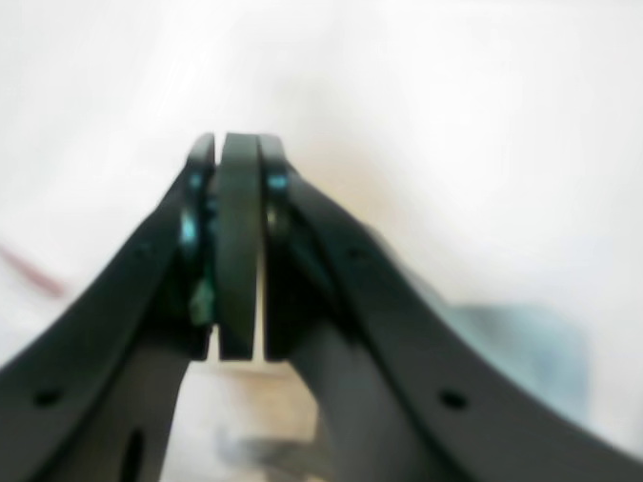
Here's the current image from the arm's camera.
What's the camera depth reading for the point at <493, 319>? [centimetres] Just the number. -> 20.0
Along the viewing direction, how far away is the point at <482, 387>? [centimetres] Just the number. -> 6.5
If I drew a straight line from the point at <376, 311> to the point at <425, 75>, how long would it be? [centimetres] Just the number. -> 14.7
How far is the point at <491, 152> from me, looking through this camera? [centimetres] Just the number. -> 19.6
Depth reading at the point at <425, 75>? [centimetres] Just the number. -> 20.0
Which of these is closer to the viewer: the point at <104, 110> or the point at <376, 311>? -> point at <376, 311>
